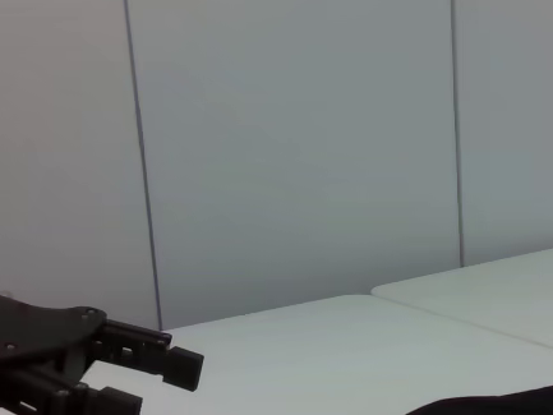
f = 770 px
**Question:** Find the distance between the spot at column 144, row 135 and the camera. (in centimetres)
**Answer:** 86.4

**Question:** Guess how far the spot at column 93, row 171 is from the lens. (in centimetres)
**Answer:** 85.1

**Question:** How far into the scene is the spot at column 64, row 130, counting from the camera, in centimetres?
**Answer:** 83.7

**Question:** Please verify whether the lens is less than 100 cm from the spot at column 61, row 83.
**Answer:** yes

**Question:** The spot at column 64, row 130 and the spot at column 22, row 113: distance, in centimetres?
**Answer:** 4.4

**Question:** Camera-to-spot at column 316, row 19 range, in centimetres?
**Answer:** 90.7

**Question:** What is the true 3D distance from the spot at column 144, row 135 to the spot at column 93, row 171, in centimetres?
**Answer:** 6.7

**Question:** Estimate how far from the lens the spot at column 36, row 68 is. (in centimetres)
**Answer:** 82.3

